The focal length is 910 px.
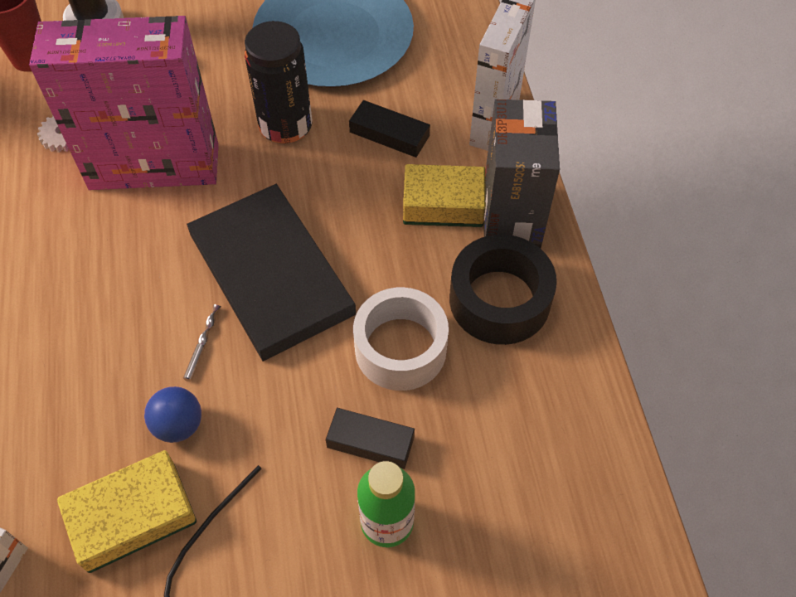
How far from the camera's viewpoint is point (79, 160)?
106.4 cm

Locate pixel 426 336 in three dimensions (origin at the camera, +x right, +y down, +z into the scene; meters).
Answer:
(0.032, 0.042, 1.010)

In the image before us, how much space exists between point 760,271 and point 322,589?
4.636 ft

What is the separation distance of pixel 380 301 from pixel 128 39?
14.94 inches

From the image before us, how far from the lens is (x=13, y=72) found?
1.214 meters

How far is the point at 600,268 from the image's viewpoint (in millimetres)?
1955

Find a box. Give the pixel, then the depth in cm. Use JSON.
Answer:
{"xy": [521, 168], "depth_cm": 94.1}

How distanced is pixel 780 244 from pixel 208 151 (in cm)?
139.7

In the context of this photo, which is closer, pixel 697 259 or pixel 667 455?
pixel 667 455

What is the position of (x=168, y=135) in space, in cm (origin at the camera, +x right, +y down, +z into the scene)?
(-26.0, -18.5, 103.7)

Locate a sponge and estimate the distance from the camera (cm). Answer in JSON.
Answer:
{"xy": [444, 196], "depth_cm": 105.9}

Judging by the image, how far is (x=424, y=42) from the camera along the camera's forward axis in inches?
48.88

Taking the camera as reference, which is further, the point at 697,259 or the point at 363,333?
the point at 697,259

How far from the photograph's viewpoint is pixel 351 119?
1142mm

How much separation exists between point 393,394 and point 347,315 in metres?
0.105

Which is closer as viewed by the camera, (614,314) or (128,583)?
(128,583)

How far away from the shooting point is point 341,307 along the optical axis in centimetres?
99.9

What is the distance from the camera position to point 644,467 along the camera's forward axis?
93.2cm

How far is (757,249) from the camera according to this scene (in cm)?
198.0
